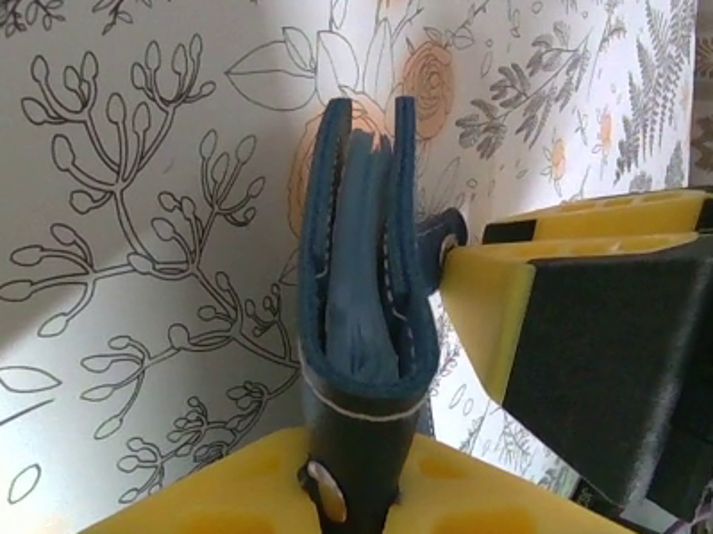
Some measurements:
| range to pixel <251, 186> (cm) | 13.7 |
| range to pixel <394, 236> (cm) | 8.9 |
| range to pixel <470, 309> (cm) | 17.6 |
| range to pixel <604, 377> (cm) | 15.2 |
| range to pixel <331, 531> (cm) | 7.6 |
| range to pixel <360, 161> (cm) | 10.5 |
